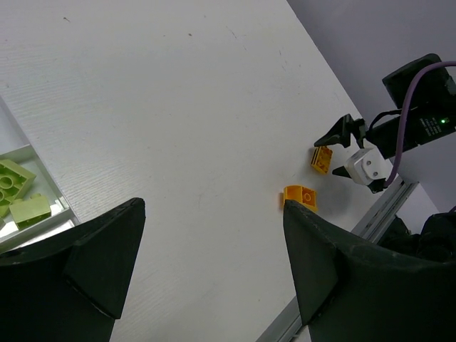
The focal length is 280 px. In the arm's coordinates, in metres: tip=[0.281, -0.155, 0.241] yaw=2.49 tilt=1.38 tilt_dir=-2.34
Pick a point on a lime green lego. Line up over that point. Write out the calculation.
Lime green lego: at (27, 213)
Where the gripper would land: (122, 263)
Gap right in the image ~ -0.104 m
Gap up in the image ~ 0.035 m
Image right, in the arm's axes = (cos(yaw), sin(yaw)) = (cos(2.49), sin(2.49)) = (-0.795, 0.606)
Image up, in the arm's axes = (-sin(yaw), cos(yaw)) = (-0.606, -0.795)
Move = gap right * image right + gap up * image up = -0.104 * (-0.795, 0.606) + 0.035 * (-0.606, -0.795) = (0.061, -0.091) m
Target = tip + move = (0.281, -0.155) + (0.061, -0.091) = (0.342, -0.246) m
Length of the move = sqrt(0.061**2 + (-0.091)**2) = 0.110 m
Lined up to begin with (within 0.02 m)? 0.110 >= 0.02, so no
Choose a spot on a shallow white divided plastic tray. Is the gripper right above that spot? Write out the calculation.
Shallow white divided plastic tray: at (16, 149)
Where the gripper would land: (122, 263)
Gap right in the image ~ -0.130 m
Gap up in the image ~ 0.097 m
Image right, in the arm's axes = (cos(yaw), sin(yaw)) = (cos(2.49), sin(2.49)) = (-0.795, 0.606)
Image up, in the arm's axes = (-sin(yaw), cos(yaw)) = (-0.606, -0.795)
Move = gap right * image right + gap up * image up = -0.130 * (-0.795, 0.606) + 0.097 * (-0.606, -0.795) = (0.045, -0.156) m
Target = tip + move = (0.281, -0.155) + (0.045, -0.156) = (0.326, -0.311) m
Length of the move = sqrt(0.045**2 + (-0.156)**2) = 0.162 m
Lined up (within 0.02 m)? 0.162 >= 0.02, so no
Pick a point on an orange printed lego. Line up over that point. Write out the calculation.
Orange printed lego: at (320, 163)
Where the gripper would land: (122, 263)
Gap right in the image ~ 0.340 m
Gap up in the image ~ 0.212 m
Image right, in the arm's axes = (cos(yaw), sin(yaw)) = (cos(2.49), sin(2.49)) = (-0.795, 0.606)
Image up, in the arm's axes = (-sin(yaw), cos(yaw)) = (-0.606, -0.795)
Move = gap right * image right + gap up * image up = 0.340 * (-0.795, 0.606) + 0.212 * (-0.606, -0.795) = (-0.399, 0.038) m
Target = tip + move = (0.281, -0.155) + (-0.399, 0.038) = (-0.118, -0.117) m
Length of the move = sqrt((-0.399)**2 + 0.038**2) = 0.401 m
Lined up to begin with (within 0.02 m)? 0.401 >= 0.02, so no
